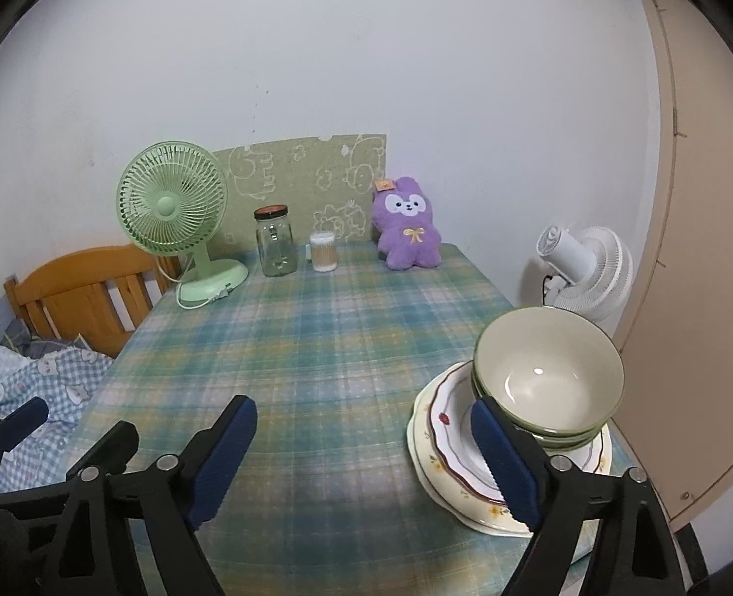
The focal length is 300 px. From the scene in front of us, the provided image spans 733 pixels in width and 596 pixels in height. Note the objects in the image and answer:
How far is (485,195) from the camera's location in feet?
2.382

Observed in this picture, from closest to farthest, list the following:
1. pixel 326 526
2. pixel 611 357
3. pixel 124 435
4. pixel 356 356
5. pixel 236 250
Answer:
1. pixel 124 435
2. pixel 611 357
3. pixel 326 526
4. pixel 356 356
5. pixel 236 250

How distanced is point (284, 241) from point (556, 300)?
70.2 cm

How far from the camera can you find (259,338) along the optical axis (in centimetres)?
44.0

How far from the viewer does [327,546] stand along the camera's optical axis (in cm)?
18.6

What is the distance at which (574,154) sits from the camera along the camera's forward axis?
0.675 meters

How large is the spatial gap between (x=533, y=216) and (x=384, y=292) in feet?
1.824

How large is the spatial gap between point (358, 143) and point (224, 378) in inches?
22.13

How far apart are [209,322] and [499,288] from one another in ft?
2.603

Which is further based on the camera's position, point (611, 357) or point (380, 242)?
point (380, 242)

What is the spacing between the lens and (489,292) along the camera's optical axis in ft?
1.780

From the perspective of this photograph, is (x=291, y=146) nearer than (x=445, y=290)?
No

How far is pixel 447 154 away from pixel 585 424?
2.208ft

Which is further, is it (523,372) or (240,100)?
(240,100)

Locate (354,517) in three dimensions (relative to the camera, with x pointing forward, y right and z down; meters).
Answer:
(0.211, -0.010, 0.187)

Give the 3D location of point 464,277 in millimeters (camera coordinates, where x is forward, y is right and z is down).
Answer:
(598, 201, -43)

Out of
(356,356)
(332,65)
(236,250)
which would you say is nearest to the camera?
(356,356)

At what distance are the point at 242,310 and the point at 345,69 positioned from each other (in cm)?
56.4

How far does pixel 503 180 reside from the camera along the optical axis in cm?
70.8

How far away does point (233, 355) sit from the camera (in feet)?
1.327

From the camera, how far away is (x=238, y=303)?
0.534 meters

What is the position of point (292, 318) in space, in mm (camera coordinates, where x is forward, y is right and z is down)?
(486, -121, 33)

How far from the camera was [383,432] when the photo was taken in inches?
11.54
